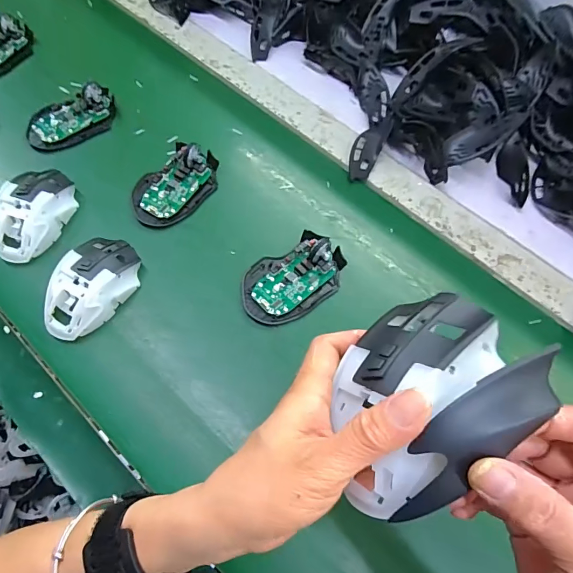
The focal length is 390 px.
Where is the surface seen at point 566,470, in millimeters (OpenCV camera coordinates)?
(127, 87, 191)

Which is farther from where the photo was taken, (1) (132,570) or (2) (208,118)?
(2) (208,118)

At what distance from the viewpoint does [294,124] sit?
542mm

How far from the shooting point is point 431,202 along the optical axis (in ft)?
1.656

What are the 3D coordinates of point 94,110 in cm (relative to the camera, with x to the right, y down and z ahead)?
(-24.2, -21.3, 50.0)

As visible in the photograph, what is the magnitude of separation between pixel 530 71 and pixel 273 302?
40.7 centimetres

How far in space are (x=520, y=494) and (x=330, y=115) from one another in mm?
501

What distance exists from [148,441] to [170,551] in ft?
0.549

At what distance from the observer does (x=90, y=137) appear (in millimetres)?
489

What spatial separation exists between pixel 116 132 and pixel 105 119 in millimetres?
22

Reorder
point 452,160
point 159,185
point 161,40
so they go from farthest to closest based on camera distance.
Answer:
point 161,40 → point 452,160 → point 159,185

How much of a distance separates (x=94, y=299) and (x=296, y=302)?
0.198 meters

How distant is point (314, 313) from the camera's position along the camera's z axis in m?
0.411

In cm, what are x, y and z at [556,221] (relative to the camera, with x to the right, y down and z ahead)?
(30.2, -6.5, 52.1)

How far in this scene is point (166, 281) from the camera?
40.9 centimetres

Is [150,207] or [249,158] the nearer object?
[150,207]

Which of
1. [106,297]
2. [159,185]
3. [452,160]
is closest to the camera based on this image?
[106,297]

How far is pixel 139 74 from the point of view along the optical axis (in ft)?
1.811

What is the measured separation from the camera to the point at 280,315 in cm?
39.5

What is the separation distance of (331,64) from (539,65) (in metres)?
0.238

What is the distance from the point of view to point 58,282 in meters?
0.355

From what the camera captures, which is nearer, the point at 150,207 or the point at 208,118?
the point at 150,207

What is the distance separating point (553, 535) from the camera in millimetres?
154
